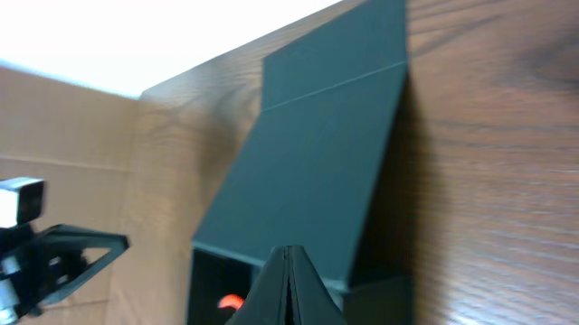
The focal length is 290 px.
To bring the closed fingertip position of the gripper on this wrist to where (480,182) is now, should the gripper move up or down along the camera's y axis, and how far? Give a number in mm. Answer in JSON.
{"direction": "up", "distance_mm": 21}

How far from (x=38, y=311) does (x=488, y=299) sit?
384 mm

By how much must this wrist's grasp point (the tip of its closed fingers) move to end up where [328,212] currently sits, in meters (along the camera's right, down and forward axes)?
(0.028, -0.001, 0.098)

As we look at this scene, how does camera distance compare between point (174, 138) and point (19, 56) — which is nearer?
point (174, 138)

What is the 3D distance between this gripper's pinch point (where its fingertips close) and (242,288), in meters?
0.26

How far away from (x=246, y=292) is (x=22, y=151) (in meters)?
0.72

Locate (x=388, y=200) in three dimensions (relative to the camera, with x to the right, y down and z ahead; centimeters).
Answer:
(8.0, 3.1, 22.9)

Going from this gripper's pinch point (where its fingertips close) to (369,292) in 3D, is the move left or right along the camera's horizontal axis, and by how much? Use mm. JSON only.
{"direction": "right", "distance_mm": 50}

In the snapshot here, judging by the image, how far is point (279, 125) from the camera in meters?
0.32

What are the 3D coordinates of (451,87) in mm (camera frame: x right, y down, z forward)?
(115, -52, 204)

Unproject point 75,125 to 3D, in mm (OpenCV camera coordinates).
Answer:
(-560, -94, 771)

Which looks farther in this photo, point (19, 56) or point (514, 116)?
point (19, 56)

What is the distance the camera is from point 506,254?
6.67 inches

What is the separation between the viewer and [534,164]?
0.17 metres

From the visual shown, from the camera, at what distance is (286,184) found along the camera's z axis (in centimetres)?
24.3

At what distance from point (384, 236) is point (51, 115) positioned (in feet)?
2.82

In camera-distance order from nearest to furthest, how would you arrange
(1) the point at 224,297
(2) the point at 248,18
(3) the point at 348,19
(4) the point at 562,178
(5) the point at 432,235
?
(4) the point at 562,178 → (5) the point at 432,235 → (3) the point at 348,19 → (1) the point at 224,297 → (2) the point at 248,18

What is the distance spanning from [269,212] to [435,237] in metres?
0.12

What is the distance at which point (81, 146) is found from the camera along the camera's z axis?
782mm

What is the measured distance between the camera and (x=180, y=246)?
509 millimetres

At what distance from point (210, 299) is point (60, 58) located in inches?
25.72

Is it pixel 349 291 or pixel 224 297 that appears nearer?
pixel 349 291

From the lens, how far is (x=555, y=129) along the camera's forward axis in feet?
0.53

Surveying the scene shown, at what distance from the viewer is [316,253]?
0.591 feet

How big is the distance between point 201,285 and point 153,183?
17.07 inches

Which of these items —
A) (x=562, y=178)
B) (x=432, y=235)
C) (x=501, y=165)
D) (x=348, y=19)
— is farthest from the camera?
(x=348, y=19)

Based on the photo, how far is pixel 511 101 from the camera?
0.18m
